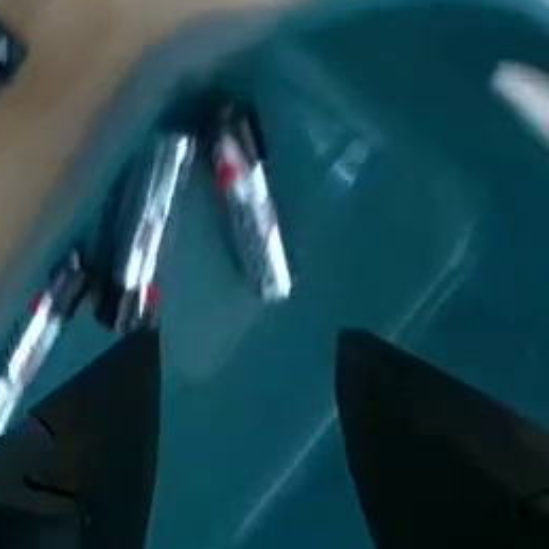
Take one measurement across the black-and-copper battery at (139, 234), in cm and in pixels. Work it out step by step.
Physical size ≈ 5.1 cm
Edges: (115, 329), (165, 134)
Size in pixels = √((165 − 115)² + (329 − 134)²) = 201 px
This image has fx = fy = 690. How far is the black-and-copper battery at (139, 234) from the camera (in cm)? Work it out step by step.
Distance from the camera = focal length × physical size ÷ size in pixels = 690 × 5.1 ÷ 201 = 17.5 cm
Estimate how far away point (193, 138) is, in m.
0.171
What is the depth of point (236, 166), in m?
0.172
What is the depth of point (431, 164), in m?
0.194
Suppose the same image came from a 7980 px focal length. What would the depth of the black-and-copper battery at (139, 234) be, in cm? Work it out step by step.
Distance from the camera = focal length × physical size ÷ size in pixels = 7980 × 5.1 ÷ 201 = 202.5 cm
